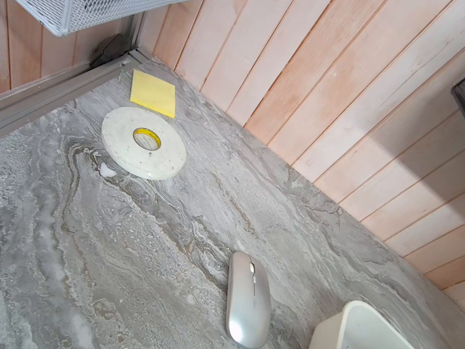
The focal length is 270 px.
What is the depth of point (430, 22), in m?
0.40
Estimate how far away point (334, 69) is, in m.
0.48
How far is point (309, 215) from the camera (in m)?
0.50
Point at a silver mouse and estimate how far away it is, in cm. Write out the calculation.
Position in the image: (248, 314)
Endpoints: (246, 347), (252, 258)
Span in pixels = sqrt((252 - 246)^2 + (347 - 258)^2) = 89 px
Real span: about 9.9 cm
Distance = focal length * real span / span in pixels = 270 * 9.9 / 89 = 30.0 cm
